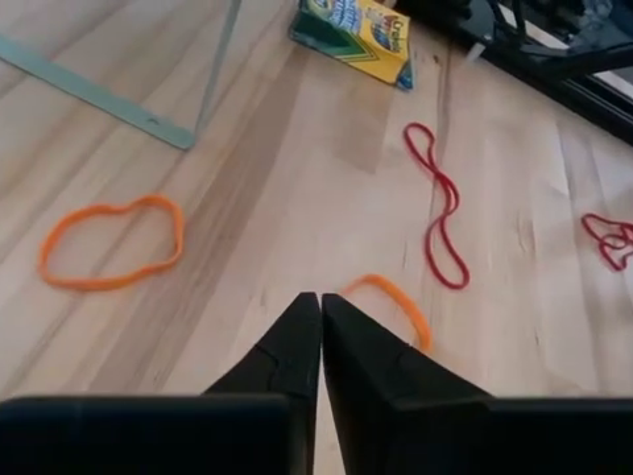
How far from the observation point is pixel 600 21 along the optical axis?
2607mm

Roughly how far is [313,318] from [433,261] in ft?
0.671

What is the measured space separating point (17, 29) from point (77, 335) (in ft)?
0.638

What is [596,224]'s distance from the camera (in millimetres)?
392

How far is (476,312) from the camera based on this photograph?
0.891ft

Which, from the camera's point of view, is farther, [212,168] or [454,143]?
[454,143]

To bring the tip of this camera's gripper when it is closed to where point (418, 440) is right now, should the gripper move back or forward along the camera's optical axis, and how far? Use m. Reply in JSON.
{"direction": "back", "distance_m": 0.061}

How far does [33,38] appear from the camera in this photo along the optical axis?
23.9 centimetres

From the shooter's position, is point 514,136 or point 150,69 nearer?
point 150,69

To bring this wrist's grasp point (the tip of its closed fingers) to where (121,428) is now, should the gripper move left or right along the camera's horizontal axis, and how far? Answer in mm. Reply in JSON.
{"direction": "left", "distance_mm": 17}

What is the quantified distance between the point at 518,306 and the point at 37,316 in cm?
27.8

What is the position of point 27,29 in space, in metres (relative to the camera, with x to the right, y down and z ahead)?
(-0.173, -0.124, 0.241)

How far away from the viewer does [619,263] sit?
373mm

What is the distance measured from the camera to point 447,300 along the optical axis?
0.875 ft

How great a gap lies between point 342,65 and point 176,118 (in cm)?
16.8

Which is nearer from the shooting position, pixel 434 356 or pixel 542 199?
pixel 434 356

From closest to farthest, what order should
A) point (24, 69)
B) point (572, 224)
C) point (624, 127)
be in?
point (24, 69) → point (572, 224) → point (624, 127)

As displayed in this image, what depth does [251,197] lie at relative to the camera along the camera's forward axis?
0.803ft

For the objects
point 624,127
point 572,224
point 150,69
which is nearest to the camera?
point 150,69

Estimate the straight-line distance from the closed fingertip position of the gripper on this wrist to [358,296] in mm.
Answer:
132

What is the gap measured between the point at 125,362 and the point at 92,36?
210 mm

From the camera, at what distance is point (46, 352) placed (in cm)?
15.9

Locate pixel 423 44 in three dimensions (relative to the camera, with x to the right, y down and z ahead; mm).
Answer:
(108, -197, 445)

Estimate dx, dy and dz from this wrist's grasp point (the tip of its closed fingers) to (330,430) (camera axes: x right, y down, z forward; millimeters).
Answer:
(5, 67, 82)

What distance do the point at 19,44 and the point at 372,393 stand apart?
28.1 centimetres

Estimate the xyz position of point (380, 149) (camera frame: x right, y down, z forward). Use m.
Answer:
(0.046, -0.065, 0.320)

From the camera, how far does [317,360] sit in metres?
0.072
